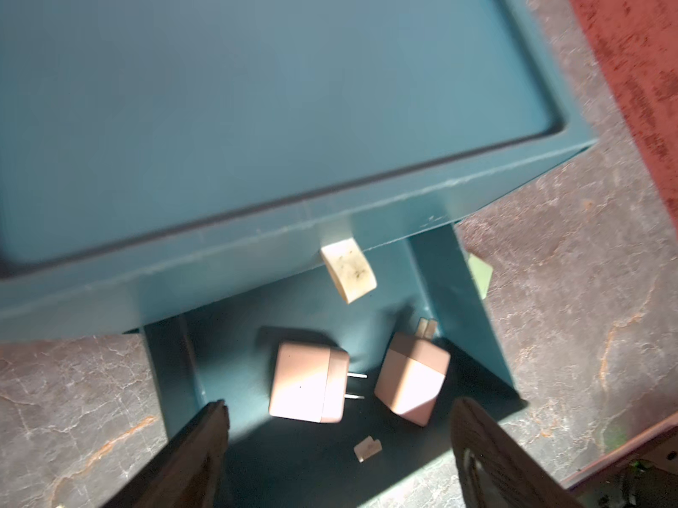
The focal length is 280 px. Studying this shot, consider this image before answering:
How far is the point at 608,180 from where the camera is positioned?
41.7 cm

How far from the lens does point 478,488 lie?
8.1 cm

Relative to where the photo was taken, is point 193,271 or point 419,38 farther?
point 419,38

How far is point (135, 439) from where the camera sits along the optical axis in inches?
9.35

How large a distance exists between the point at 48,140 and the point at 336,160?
0.068m

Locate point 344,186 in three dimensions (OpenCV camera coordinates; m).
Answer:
(0.001, -0.018, 0.079)

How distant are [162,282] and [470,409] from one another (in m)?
0.094

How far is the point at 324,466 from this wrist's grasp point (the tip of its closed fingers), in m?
0.111

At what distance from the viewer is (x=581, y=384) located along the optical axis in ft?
1.106

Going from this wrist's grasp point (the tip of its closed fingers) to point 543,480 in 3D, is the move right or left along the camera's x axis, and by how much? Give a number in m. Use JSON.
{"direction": "right", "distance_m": 0.045}

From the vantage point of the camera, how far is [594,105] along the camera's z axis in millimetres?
446

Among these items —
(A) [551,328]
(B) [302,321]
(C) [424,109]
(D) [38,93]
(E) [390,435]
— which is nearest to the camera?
(D) [38,93]

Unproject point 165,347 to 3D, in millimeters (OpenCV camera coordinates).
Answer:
(-95, 48, 156)

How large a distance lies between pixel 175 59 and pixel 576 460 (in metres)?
0.468

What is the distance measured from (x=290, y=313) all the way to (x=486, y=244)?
26.3 cm

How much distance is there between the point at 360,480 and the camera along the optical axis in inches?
6.04

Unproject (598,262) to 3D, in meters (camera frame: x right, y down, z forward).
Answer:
(0.347, 0.010, 0.381)

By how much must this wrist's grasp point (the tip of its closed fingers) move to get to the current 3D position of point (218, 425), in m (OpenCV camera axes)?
(-0.038, 0.001, -0.006)

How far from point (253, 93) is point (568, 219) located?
1.485ft

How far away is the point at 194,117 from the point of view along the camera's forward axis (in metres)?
0.074

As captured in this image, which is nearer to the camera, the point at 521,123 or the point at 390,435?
the point at 521,123

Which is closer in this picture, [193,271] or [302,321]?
[193,271]

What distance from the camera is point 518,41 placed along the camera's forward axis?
4.14 inches

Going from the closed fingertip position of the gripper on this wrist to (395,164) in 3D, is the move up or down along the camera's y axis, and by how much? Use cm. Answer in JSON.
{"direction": "up", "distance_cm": 7.5}

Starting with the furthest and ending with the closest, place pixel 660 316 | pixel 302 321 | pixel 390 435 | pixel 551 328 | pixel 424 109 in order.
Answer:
1. pixel 660 316
2. pixel 551 328
3. pixel 302 321
4. pixel 390 435
5. pixel 424 109

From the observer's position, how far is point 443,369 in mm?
180

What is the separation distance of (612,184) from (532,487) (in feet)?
1.723
